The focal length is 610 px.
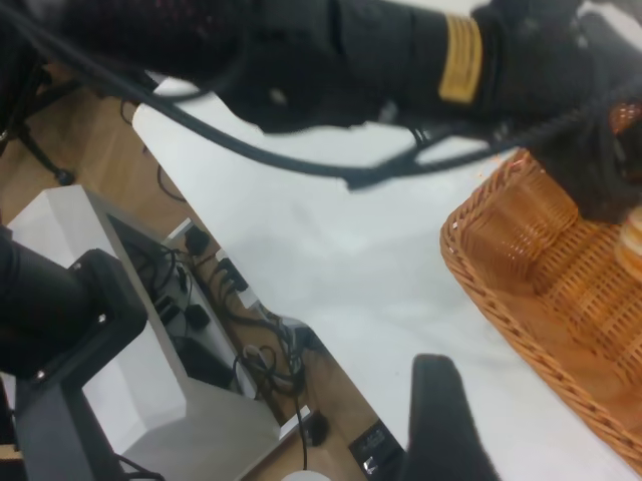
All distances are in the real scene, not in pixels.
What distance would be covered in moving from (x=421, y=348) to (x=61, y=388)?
0.987 ft

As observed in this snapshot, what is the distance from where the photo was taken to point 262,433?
51.53 inches

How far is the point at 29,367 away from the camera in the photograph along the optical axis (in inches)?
19.85

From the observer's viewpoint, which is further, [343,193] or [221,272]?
[221,272]

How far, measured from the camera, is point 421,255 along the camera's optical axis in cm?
54.8

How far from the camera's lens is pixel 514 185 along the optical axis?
0.44 meters

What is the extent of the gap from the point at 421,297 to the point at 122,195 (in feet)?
5.88

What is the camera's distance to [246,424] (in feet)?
4.13

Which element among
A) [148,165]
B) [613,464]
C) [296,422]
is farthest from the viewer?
[148,165]

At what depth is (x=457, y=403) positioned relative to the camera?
0.10m

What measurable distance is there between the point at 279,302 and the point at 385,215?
134 mm

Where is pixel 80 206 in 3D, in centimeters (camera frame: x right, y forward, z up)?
(-56.0, 146.2, 9.1)

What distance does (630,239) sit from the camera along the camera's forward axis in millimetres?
422

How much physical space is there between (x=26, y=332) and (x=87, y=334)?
0.05 metres

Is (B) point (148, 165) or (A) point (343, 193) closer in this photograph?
(A) point (343, 193)

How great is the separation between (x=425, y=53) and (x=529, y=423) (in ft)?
1.02

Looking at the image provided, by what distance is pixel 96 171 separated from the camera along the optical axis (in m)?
2.27

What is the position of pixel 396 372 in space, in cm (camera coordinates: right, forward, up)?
(6.8, 51.7, -10.8)

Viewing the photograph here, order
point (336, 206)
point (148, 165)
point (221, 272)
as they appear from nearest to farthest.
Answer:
point (336, 206)
point (221, 272)
point (148, 165)

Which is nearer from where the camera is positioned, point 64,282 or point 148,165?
point 64,282

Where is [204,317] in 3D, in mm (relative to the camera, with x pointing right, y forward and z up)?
(-290, 1584, -187)

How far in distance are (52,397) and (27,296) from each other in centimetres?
10.0

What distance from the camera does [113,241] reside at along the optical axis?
4.593 feet
